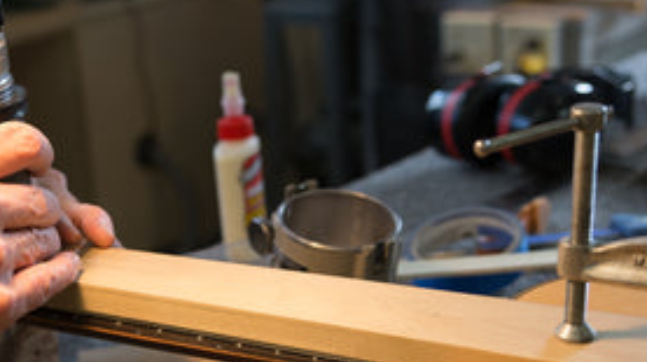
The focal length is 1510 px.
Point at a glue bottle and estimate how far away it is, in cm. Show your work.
Pixel: (237, 171)
Edge pixels: (232, 71), (241, 260)
Size in pixels = sqrt((241 - 232)^2 + (260 - 71)^2) = 189 px
Real size ≈ 12.8 cm
Distance from the camera = focal length * real size / size in pixels = 1510 * 12.8 / 189 = 102.3 cm
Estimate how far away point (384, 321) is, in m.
0.767
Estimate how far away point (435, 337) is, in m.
0.746
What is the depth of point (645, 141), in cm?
126.7
